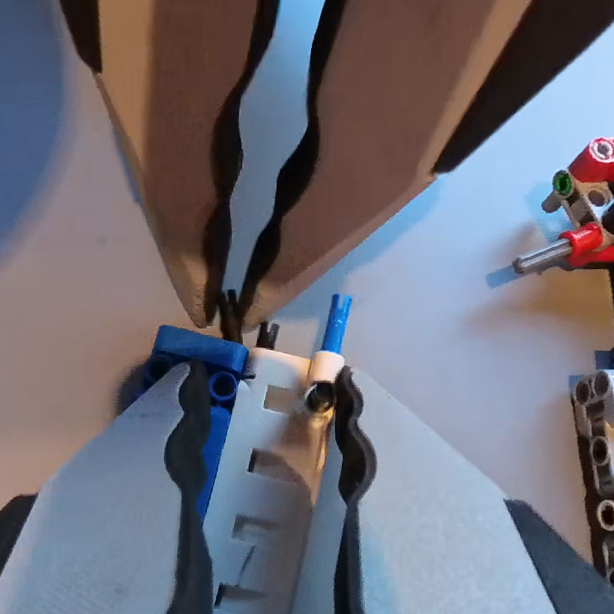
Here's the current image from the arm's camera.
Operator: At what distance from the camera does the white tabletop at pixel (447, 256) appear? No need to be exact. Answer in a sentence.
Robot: Relative to the camera, the white tabletop at pixel (447, 256) sits at a depth of 7 inches.
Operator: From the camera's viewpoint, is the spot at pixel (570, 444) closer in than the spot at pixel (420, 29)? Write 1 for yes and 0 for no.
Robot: 0
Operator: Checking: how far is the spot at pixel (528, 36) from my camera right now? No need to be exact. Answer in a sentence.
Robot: The camera is separated from the spot at pixel (528, 36) by 4 inches.
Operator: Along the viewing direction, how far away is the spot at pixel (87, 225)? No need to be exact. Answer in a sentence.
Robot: From the viewpoint of this photo, the spot at pixel (87, 225) is 7 inches away.
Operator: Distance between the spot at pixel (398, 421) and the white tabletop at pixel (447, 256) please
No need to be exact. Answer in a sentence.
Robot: The direct distance between the spot at pixel (398, 421) and the white tabletop at pixel (447, 256) works out to 3 inches.
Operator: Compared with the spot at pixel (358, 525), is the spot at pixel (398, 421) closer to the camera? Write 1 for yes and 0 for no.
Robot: 0
